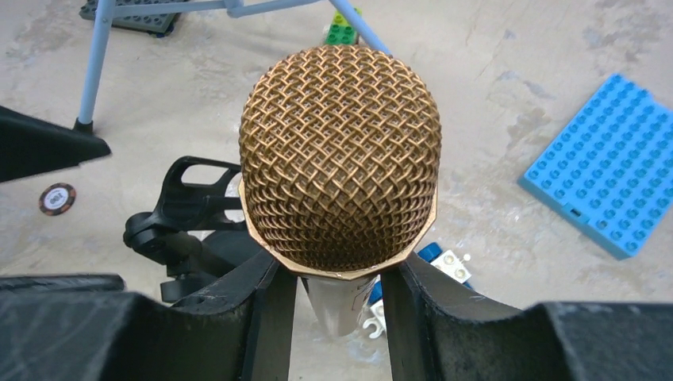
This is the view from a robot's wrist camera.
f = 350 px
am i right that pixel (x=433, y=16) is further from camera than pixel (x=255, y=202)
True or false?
True
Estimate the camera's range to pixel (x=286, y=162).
2.8 inches
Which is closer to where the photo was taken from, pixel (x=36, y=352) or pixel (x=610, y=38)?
Pixel (x=36, y=352)
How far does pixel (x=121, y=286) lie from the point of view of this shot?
6.0 inches
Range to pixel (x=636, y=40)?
17.9 inches
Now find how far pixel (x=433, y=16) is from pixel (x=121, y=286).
19.5 inches
